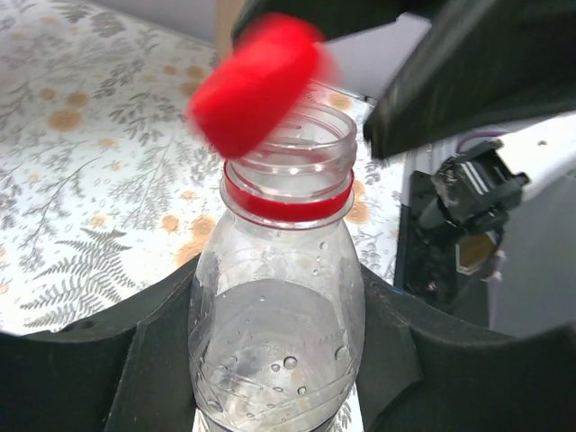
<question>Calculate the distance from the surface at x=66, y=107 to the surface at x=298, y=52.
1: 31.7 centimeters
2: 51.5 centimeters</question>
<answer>2</answer>
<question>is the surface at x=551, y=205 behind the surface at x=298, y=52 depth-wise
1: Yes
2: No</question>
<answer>1</answer>
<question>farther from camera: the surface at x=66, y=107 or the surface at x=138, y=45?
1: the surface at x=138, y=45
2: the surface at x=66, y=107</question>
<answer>1</answer>
